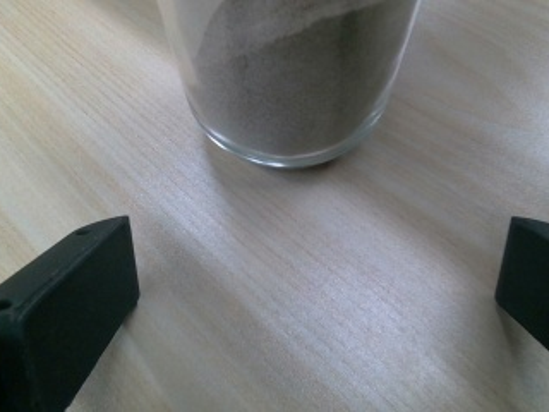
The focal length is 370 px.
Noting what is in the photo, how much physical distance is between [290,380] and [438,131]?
0.104 m

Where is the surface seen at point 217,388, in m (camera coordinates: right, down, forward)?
(-0.016, 0.052, 0.106)

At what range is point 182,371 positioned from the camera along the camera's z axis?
0.354ft

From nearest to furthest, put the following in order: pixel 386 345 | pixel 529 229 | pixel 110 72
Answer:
1. pixel 529 229
2. pixel 386 345
3. pixel 110 72

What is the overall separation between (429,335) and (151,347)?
0.083 m

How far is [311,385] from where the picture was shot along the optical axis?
0.347 feet

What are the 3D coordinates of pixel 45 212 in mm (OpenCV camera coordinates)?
(-80, 2, 131)

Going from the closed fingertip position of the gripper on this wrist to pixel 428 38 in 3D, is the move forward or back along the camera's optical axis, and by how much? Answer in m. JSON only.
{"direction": "forward", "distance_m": 0.051}

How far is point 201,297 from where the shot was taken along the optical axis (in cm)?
11.7

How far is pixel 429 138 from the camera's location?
0.141 meters

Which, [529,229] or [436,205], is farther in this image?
[436,205]

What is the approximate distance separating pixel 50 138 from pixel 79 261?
9.8 cm

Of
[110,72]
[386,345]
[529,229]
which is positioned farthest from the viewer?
[110,72]

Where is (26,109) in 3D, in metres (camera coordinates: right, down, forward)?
(-0.100, -0.039, 0.151)

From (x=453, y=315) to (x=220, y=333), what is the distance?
7.2 centimetres

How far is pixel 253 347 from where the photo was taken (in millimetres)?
111

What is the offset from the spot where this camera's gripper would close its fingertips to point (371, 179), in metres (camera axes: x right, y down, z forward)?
(0.024, -0.016, 0.023)

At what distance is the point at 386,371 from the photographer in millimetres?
107

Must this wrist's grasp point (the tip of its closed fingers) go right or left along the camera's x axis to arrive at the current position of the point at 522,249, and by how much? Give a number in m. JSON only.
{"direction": "right", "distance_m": 0.044}

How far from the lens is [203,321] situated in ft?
0.374

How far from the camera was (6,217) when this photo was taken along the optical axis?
0.131m

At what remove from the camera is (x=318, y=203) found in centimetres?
13.1

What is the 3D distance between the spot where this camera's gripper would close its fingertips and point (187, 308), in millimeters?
46

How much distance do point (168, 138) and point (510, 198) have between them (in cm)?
12.8

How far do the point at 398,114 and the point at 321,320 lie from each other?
0.280ft

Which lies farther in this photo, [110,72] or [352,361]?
[110,72]
